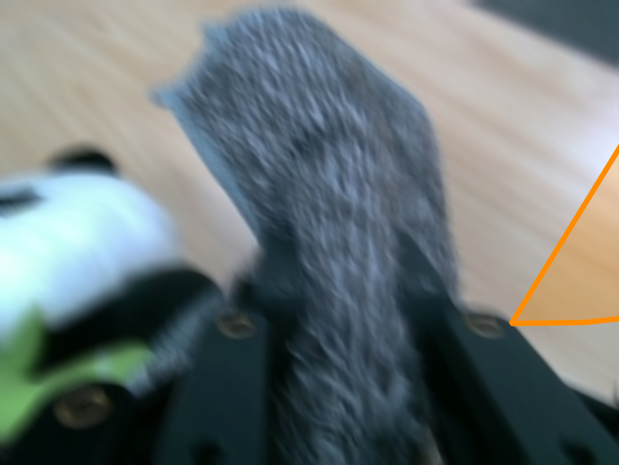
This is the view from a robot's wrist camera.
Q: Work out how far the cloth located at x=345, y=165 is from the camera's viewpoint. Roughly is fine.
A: 96 millimeters
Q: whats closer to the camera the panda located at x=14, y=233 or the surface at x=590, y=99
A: The panda located at x=14, y=233
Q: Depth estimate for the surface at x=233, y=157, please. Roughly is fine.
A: 109 millimeters
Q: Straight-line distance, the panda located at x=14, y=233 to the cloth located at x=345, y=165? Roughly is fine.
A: 130 millimeters
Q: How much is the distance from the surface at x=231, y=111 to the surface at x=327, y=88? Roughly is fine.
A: 27 millimeters
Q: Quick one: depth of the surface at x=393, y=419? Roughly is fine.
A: 69 millimeters
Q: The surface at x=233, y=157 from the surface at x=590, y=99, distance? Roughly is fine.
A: 274 millimeters
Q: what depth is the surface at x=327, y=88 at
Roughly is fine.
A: 116 millimeters
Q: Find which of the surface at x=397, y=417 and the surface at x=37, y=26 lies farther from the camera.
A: The surface at x=37, y=26
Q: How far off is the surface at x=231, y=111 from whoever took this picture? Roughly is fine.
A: 114 millimeters
